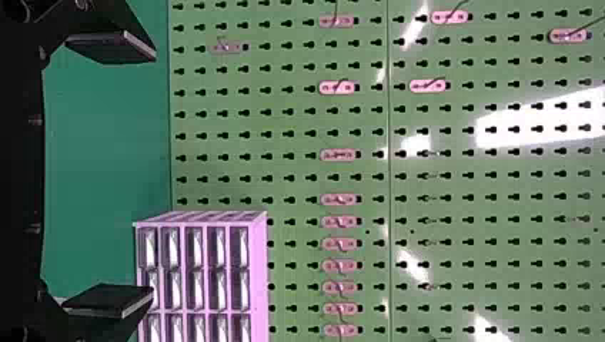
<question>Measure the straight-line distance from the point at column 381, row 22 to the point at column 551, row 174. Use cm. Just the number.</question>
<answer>50.3</answer>
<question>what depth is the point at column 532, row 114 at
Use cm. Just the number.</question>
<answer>66.8</answer>
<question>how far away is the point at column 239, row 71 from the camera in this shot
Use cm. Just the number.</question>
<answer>69.6</answer>
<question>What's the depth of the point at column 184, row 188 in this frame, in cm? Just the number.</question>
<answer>70.8</answer>
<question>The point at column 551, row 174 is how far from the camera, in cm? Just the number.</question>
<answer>67.0</answer>
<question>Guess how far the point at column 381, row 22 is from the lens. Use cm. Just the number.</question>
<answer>68.1</answer>
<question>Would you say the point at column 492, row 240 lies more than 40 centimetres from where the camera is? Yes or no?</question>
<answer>yes</answer>
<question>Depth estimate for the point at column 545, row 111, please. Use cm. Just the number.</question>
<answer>66.7</answer>
